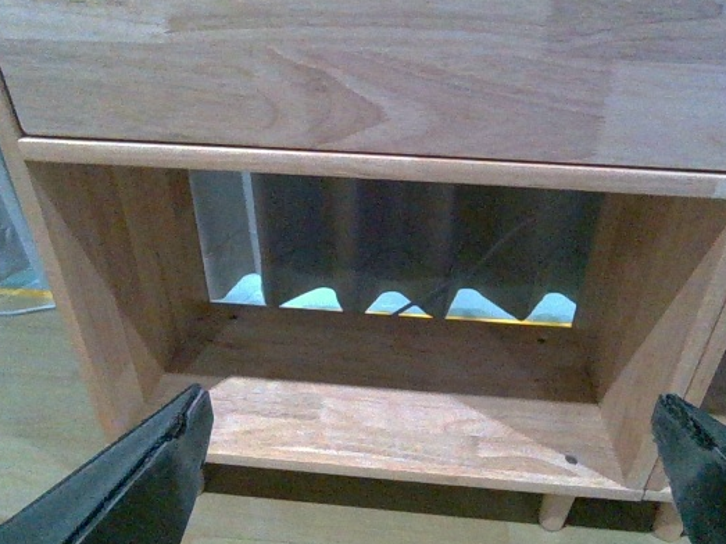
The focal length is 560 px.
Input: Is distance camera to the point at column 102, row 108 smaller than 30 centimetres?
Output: no
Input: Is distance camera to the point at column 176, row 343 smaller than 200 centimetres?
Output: yes
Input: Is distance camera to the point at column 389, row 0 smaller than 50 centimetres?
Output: yes
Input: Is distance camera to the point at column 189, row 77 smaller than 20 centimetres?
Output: no
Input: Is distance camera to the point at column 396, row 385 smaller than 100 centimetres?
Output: yes
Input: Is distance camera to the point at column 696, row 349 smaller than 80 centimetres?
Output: yes
